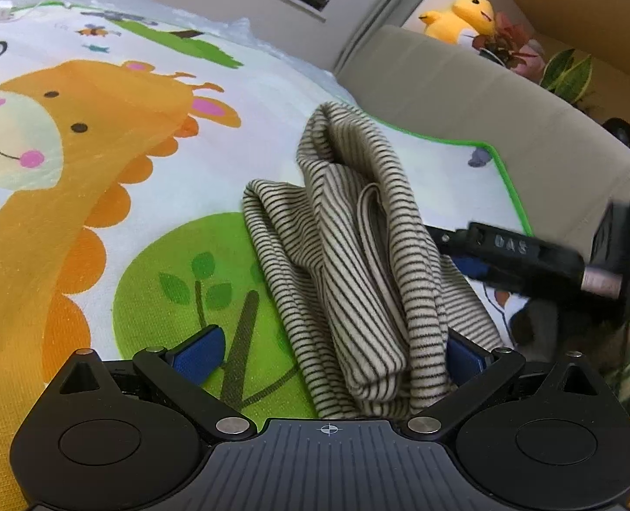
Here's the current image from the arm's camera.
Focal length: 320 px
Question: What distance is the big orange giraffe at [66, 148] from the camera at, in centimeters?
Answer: 15.6

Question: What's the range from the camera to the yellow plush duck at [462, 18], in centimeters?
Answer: 86.2

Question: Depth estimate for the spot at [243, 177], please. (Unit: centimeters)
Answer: 24.5

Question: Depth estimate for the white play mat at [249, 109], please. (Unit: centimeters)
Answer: 34.6

